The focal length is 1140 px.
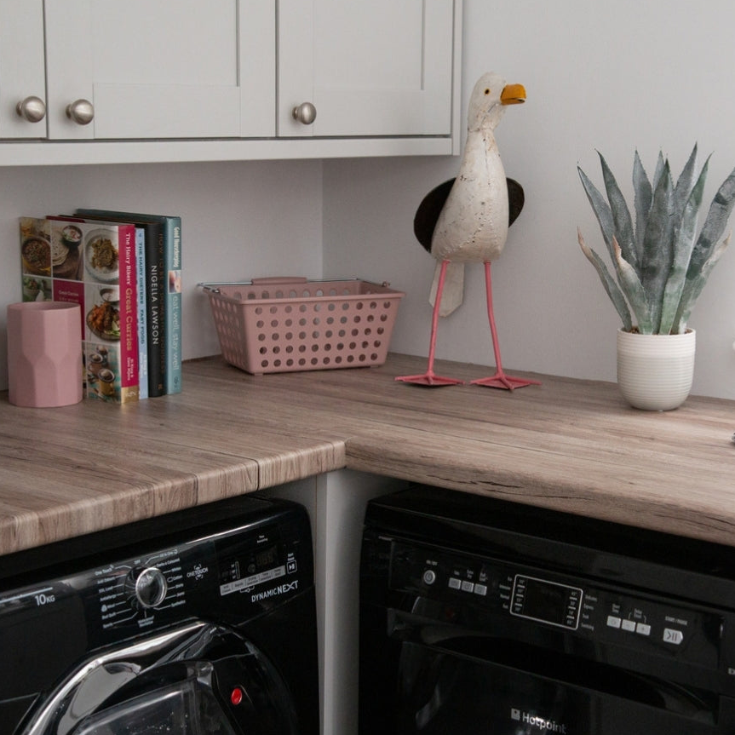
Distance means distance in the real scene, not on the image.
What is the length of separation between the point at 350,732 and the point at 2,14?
3.55 ft

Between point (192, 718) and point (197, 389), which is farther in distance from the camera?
point (197, 389)

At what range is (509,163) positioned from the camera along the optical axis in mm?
2053

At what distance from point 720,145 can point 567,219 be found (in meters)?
0.29

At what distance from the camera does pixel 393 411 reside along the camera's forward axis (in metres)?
1.71

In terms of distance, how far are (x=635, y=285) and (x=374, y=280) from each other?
2.27 ft

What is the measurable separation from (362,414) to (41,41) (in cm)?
68

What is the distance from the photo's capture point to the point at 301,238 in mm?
2318

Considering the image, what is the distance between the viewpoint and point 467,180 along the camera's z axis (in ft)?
6.07

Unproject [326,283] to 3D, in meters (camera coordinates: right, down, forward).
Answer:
(-0.08, -0.16, 2.20)

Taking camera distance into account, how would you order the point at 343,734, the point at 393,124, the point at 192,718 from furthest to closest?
the point at 393,124 → the point at 343,734 → the point at 192,718

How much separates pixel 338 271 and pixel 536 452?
3.10 ft

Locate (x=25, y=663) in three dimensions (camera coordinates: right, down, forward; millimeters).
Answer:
(-350, 302, 1161)

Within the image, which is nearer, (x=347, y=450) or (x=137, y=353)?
(x=347, y=450)

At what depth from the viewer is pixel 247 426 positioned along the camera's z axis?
1608mm

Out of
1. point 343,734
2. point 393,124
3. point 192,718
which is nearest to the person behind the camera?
point 192,718

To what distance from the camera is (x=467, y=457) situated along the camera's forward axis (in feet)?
4.72

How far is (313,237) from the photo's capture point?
7.68 ft

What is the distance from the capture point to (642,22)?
187 centimetres

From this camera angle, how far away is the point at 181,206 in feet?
6.86

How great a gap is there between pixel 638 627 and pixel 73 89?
996mm

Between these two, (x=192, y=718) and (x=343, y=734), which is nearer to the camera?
(x=192, y=718)

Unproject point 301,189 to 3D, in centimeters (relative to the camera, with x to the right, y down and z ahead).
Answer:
(-13, -36, 230)
